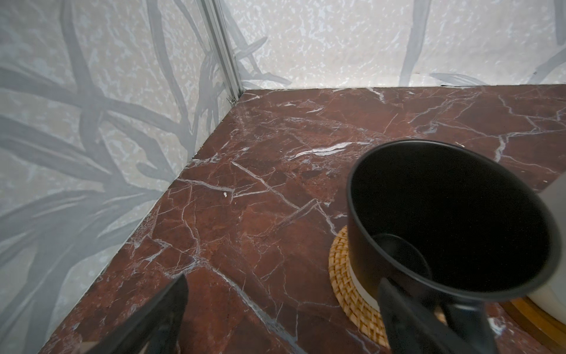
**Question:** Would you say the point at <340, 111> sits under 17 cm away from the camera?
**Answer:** no

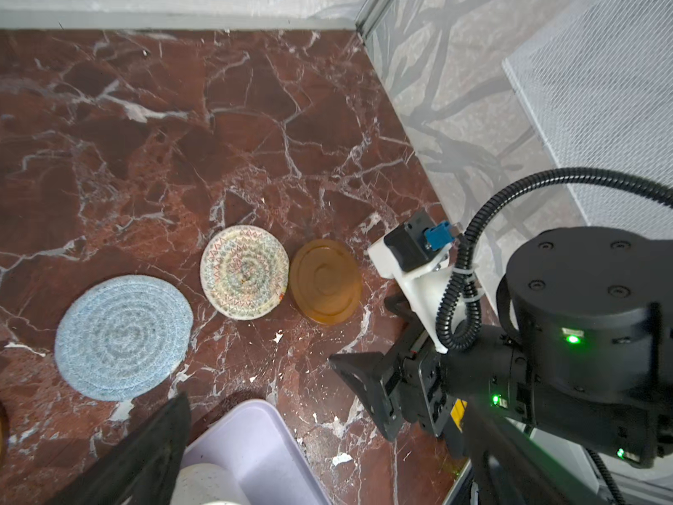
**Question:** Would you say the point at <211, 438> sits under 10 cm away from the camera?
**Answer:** no

